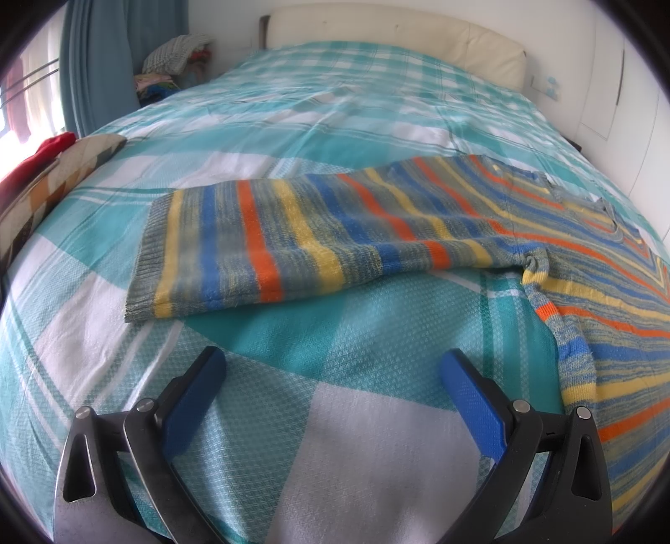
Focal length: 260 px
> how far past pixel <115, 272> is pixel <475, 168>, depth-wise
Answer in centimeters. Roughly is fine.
9 centimeters.
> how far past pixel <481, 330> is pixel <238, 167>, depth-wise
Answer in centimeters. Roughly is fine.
9 centimeters.
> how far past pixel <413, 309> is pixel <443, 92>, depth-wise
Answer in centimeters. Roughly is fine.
61 centimeters.
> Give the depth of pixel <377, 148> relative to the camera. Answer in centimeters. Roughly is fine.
22 centimeters.
